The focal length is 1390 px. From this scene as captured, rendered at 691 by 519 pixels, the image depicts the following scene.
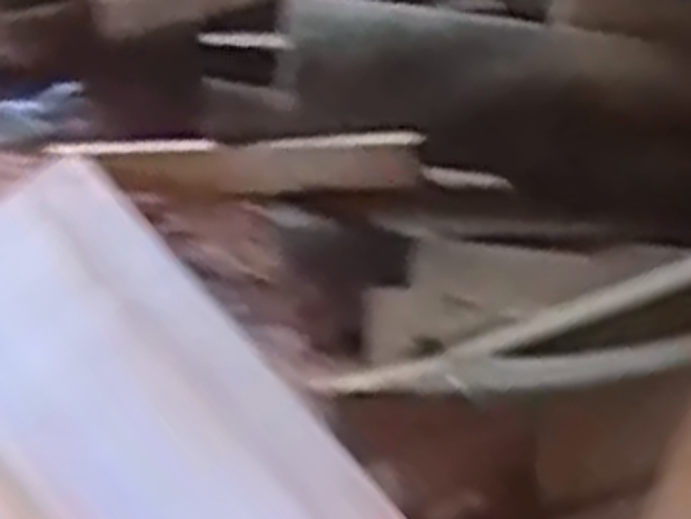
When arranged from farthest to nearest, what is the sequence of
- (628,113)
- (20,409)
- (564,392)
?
(628,113)
(564,392)
(20,409)

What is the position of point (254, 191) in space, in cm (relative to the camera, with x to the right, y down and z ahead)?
(-9.8, -7.3, 151.0)

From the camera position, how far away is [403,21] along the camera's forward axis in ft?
4.762

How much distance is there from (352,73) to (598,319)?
36.3cm

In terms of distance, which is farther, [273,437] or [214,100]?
[214,100]

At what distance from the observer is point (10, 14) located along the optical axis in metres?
1.656

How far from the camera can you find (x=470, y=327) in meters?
1.436

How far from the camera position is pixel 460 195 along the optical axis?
1.469m

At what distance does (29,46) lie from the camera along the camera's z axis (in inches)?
65.86

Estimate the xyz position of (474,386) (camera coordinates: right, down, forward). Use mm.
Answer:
(120, 118, 1288)

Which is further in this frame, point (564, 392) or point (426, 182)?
point (426, 182)

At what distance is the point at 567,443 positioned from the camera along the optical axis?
132.0cm

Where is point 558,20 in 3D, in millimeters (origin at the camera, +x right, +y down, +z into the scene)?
(232, -260, 1521)

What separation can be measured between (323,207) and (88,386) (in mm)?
573

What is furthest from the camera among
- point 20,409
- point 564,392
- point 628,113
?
point 628,113

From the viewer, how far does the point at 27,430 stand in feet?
3.150

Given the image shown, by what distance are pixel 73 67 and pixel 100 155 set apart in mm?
197

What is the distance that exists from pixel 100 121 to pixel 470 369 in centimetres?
62.5

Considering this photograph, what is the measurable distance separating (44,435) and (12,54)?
32.27 inches

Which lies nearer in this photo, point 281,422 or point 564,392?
point 281,422

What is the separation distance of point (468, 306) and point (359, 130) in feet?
0.710

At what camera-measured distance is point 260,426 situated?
0.993 meters

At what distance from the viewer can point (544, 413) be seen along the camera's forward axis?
130.8 cm
